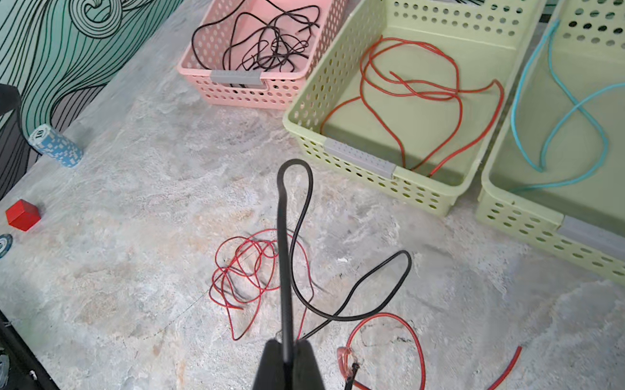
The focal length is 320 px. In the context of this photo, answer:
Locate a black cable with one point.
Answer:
(282,263)

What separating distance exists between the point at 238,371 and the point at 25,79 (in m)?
0.617

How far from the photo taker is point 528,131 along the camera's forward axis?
1.324ft

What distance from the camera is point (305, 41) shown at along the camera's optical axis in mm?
552

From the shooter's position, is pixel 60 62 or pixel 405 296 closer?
pixel 405 296

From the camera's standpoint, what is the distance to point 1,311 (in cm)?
43.6

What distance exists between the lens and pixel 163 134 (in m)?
0.527

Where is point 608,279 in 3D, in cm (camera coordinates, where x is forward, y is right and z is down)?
(33.1, 27.4, 7.2)

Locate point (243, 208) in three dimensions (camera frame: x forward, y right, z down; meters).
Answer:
(0.436, -0.094, 0.017)

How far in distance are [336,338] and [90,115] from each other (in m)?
0.586

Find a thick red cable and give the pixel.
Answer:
(420, 359)

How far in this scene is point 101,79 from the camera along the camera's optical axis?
26.04 inches

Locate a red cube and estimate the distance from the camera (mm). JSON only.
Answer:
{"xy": [23, 214], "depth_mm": 471}

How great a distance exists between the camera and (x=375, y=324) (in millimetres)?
349

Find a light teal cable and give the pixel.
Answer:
[562, 104]

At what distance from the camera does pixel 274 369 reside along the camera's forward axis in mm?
82

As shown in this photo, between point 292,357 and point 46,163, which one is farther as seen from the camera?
point 46,163

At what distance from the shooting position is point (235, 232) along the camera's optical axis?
1.385 feet

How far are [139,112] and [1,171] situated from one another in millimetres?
290

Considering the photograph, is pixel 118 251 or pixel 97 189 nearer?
pixel 118 251

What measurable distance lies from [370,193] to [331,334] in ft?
0.524
